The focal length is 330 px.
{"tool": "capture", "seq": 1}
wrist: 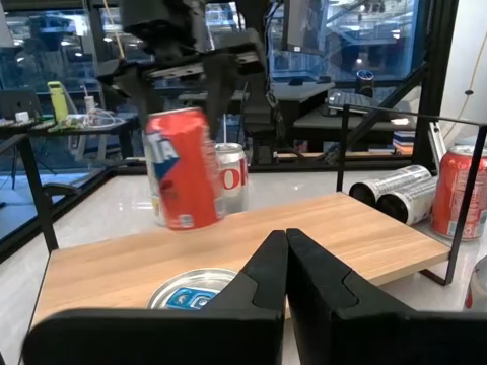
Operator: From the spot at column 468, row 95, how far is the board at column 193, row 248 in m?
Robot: 3.41
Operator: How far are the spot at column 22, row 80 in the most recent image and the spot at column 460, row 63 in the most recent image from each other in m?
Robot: 4.17
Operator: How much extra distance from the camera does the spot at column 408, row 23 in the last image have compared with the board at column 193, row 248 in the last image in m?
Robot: 2.87
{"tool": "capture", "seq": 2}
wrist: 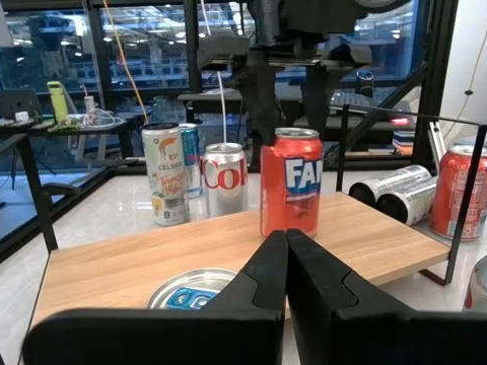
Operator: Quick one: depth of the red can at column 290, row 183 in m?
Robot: 0.34
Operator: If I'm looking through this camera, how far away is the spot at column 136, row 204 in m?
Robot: 0.62
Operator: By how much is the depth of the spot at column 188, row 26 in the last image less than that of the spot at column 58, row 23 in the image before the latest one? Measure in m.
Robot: 2.05
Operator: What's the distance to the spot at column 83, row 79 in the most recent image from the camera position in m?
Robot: 3.33
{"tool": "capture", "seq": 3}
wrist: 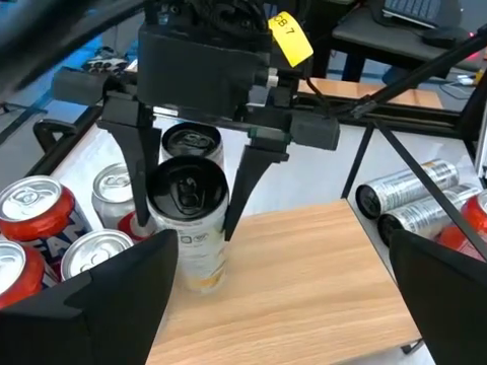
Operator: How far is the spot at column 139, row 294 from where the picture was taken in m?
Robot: 0.08
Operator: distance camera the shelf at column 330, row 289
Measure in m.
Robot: 0.36
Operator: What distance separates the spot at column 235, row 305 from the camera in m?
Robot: 0.35
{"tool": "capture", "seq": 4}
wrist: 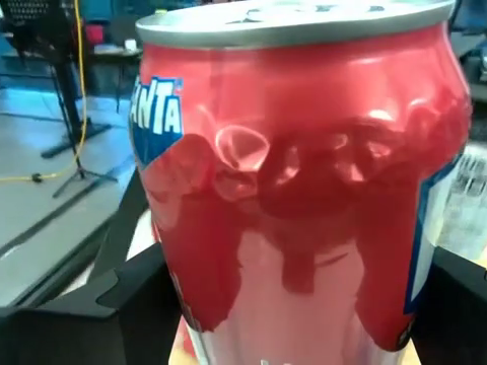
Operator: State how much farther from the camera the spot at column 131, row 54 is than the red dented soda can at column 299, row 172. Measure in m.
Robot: 1.96
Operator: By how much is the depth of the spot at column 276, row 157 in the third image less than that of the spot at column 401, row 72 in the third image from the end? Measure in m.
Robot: 3.18
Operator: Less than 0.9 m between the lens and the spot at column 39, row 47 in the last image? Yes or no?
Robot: no
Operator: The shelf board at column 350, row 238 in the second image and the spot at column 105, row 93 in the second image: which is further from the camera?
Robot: spot at column 105, row 93 in the second image
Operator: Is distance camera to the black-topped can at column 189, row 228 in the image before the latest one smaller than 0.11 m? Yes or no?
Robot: no
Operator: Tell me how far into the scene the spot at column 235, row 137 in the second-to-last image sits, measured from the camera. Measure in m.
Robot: 0.62
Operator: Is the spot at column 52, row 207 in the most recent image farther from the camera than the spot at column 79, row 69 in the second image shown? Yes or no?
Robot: no
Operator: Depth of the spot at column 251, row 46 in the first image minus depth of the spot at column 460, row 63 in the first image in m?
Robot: -2.52
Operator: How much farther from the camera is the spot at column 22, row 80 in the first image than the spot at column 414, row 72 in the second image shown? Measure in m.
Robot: 2.65
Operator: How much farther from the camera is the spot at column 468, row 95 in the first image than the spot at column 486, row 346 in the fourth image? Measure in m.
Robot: 2.85
